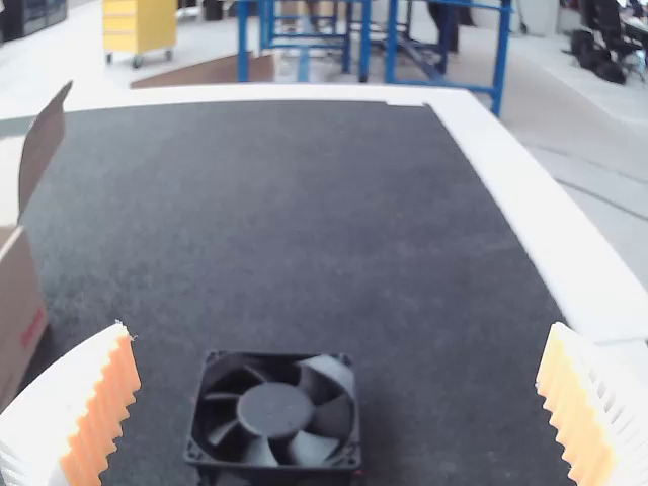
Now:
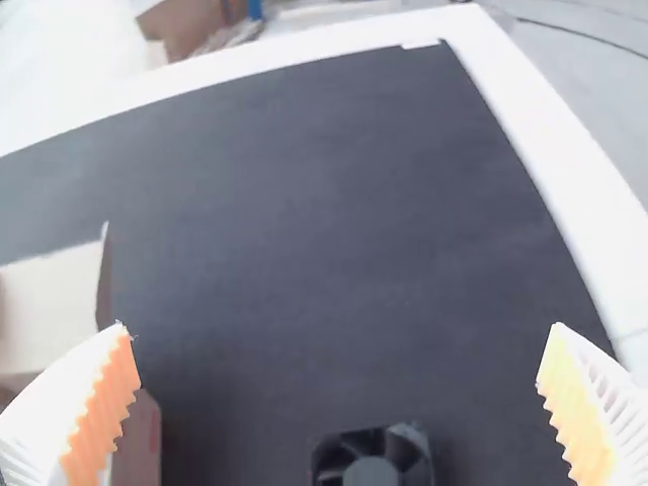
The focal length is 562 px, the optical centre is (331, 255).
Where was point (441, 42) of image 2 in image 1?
[425, 105]
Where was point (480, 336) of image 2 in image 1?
[426, 312]
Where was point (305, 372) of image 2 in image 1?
[220, 312]
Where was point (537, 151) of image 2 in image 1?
[505, 190]
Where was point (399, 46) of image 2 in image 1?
[384, 102]
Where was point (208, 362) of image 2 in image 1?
[118, 289]
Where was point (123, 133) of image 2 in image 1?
[99, 119]
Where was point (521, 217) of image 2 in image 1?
[483, 229]
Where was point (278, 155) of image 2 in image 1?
[243, 153]
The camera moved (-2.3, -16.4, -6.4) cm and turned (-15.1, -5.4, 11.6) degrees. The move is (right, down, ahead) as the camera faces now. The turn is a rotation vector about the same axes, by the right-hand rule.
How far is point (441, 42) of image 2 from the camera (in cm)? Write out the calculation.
Same point in image 1: (425, 105)
Lens distortion: too large to triangulate
Estimated depth ≈ 88.2 cm
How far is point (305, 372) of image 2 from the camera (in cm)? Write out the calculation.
Same point in image 1: (220, 312)
Lens distortion: small
With the camera's turn undone = (220, 312) rotated by (15.1, 5.4, -11.6) degrees = (272, 180)
Disparity in y = 180 − 372 = -192 px
Pixels from centre = 180 − 255 = -75 px
Depth = (focal length × move down − pixels from centre × move ahead) ÷ disparity = (562 × (-16.4) − (-75) × (-6.4)) ÷ (-192) = (-9216.8 − 480) ÷ (-192) = -9696.8 ÷ (-192) = 50.5 cm
